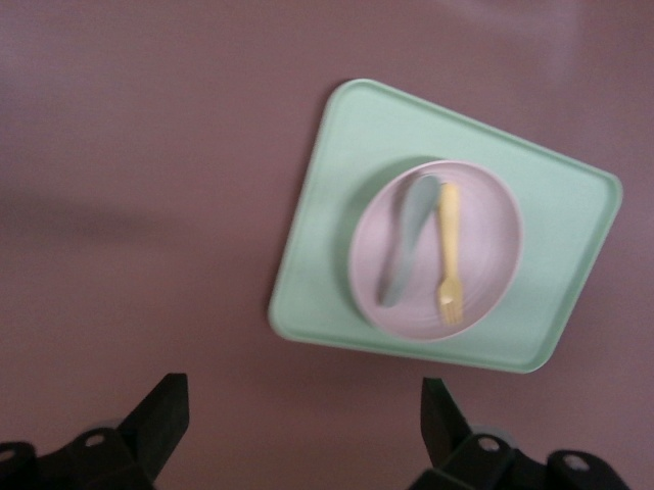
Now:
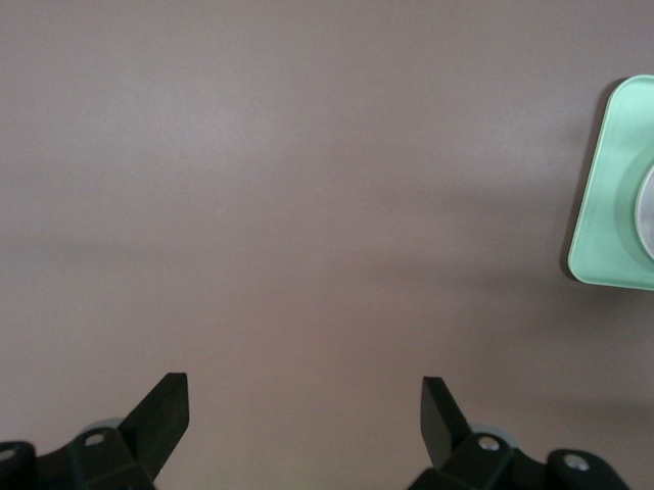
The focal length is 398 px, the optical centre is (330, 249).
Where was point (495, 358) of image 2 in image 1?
hidden
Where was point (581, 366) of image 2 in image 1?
[288, 439]
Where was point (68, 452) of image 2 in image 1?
on the gripper
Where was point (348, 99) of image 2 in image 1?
out of view
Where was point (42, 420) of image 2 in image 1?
out of view
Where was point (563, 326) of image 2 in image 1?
[266, 391]
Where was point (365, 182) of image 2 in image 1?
out of view
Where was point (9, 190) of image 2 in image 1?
out of view
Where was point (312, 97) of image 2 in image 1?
out of view
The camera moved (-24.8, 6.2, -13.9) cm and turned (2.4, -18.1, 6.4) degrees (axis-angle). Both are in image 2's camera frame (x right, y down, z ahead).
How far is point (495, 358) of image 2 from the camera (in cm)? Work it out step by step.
Match in image 1: hidden, so can't triangulate
Estimated depth ~ 57.2 cm
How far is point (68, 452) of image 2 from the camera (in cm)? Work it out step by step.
Match in image 1: it moves with the camera, so can't triangulate
Estimated depth ~ 10.0 cm
